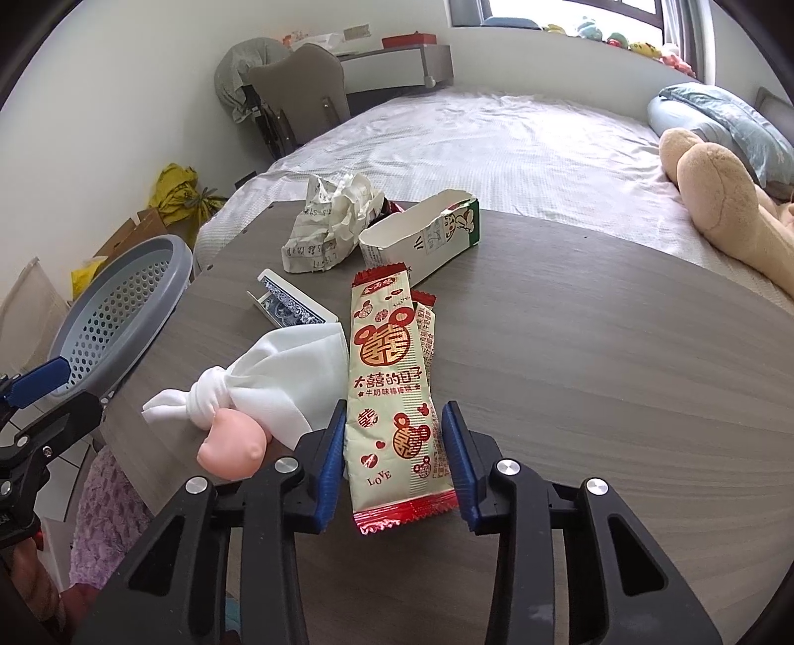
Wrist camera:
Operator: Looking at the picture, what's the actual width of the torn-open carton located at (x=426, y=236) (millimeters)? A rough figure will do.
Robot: 43 millimetres
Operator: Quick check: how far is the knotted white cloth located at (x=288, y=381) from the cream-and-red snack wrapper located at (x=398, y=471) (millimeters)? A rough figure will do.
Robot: 71 millimetres
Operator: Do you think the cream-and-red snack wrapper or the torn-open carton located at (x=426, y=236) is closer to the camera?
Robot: the cream-and-red snack wrapper
